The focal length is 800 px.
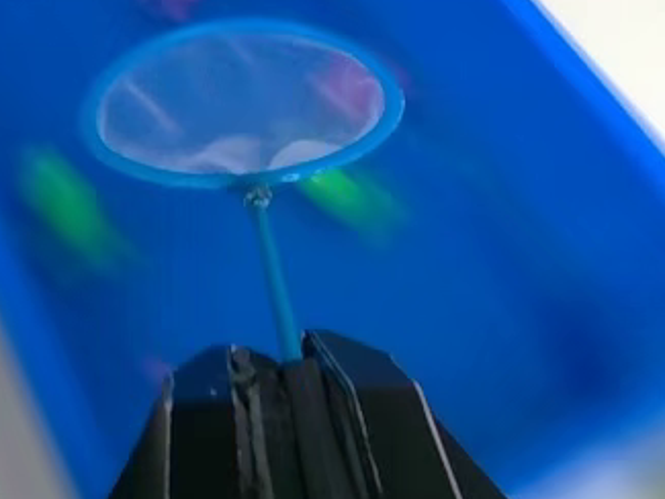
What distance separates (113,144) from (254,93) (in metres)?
0.038

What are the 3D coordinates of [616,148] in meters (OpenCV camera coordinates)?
(0.084, -0.030, 0.255)

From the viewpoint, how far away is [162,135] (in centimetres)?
19.6

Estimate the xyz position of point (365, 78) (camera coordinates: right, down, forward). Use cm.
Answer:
(0.8, -4.4, 21.2)

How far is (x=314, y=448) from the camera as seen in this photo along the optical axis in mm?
67

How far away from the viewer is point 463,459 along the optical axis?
68 mm

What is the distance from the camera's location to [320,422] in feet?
0.229

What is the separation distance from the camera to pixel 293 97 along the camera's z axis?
0.672 feet

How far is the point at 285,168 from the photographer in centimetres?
19.9

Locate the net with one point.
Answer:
(242,103)

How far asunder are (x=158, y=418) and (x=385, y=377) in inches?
0.84

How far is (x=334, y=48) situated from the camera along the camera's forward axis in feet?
0.712

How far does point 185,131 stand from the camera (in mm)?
197
